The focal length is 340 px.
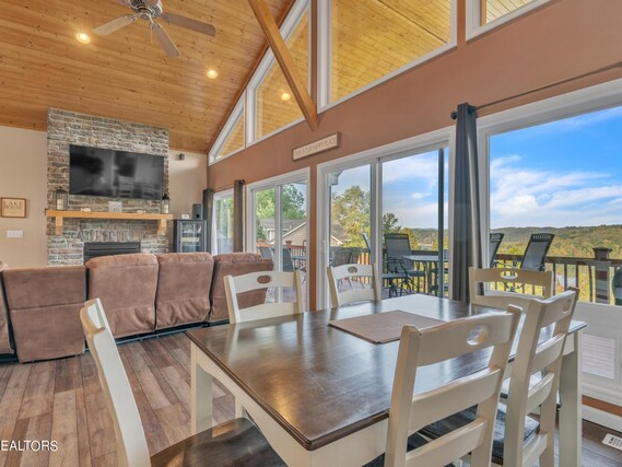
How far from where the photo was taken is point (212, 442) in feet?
3.75

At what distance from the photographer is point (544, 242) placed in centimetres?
249

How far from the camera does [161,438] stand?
6.40 feet

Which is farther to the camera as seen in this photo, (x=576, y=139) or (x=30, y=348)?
(x=30, y=348)

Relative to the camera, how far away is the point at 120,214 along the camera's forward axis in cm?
635

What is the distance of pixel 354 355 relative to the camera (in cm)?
116

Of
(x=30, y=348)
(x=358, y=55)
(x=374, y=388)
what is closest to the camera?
(x=374, y=388)

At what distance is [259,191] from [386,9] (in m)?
3.45

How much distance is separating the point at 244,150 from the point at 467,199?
15.4 feet

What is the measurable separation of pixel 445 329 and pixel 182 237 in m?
7.06

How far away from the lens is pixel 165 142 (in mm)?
7049

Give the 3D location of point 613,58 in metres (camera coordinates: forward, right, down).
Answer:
(2.01, 1.81, -1.04)

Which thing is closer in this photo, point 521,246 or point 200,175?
point 521,246

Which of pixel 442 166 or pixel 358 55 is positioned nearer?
pixel 442 166

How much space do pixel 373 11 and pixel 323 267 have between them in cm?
310

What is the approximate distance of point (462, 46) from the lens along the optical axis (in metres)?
2.79

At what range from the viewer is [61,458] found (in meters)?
1.76

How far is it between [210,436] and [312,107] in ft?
13.2

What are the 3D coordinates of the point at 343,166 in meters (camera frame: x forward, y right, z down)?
(4.10, 0.40, -0.81)

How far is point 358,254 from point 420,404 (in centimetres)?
320

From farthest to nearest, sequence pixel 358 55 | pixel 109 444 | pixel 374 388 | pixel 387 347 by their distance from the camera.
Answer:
pixel 358 55 → pixel 109 444 → pixel 387 347 → pixel 374 388

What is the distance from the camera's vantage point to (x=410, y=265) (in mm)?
3456

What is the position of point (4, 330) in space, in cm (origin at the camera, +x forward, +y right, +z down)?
(280, -256, 81)
